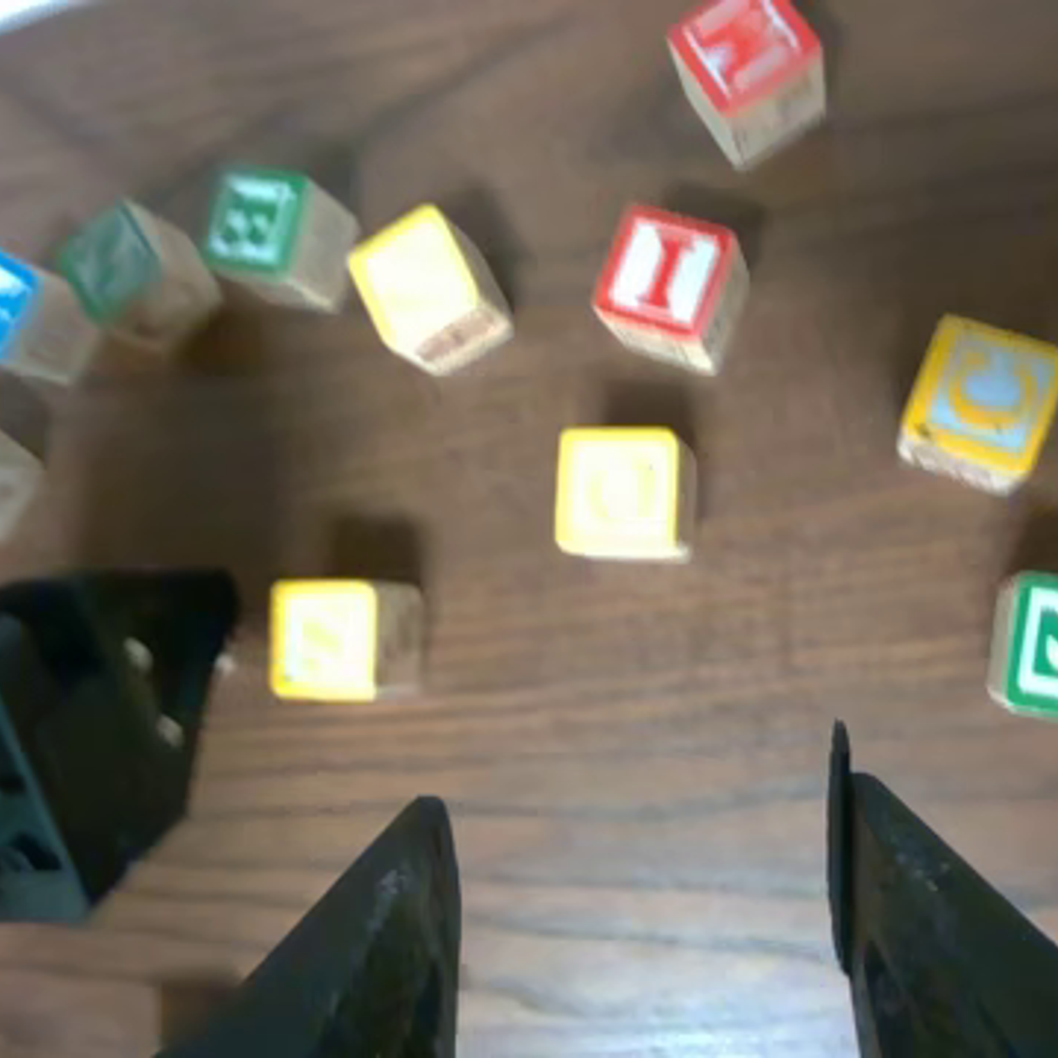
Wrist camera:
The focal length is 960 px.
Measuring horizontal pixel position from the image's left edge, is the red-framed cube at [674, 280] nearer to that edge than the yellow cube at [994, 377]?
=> Yes
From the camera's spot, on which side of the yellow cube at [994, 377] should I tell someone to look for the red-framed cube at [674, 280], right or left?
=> Left
